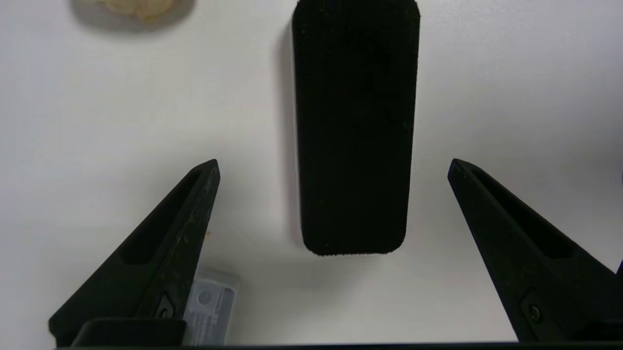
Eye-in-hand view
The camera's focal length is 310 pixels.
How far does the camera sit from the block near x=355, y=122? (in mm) 147 mm.
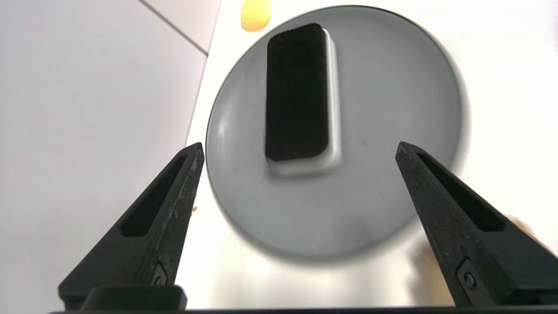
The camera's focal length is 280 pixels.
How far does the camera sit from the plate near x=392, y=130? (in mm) 223 mm.
